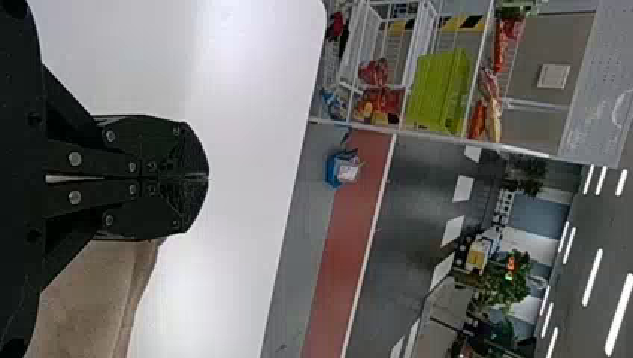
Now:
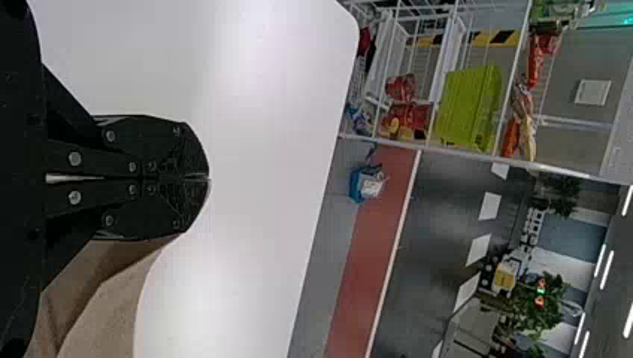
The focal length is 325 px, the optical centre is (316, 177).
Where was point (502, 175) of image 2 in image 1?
[474, 158]
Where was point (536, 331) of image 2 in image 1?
[506, 305]
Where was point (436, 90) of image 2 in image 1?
[408, 74]
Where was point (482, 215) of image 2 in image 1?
[456, 197]
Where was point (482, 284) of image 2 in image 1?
[457, 263]
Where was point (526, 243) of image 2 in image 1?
[497, 223]
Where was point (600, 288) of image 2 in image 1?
[563, 263]
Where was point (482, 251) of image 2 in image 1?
[456, 232]
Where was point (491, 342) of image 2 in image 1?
[465, 317]
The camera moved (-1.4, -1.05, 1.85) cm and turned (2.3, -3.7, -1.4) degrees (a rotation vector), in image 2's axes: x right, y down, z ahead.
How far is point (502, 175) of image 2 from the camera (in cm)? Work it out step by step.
In image 1: (474, 158)
Lens distortion: small
Corrected for the turn = (474, 158) rotated by (-2.3, 3.7, 1.4) degrees = (501, 175)
Disparity in x = 501 − 502 = -1 px, too small to triangulate
Depth by eye ≈ 686.6 cm
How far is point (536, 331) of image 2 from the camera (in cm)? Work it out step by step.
In image 1: (506, 305)
Lens distortion: small
Corrected for the turn = (506, 305) rotated by (-2.3, 3.7, 1.4) degrees = (535, 331)
Disparity in x = 535 − 536 = -1 px, too small to triangulate
Depth by eye ≈ 723.9 cm
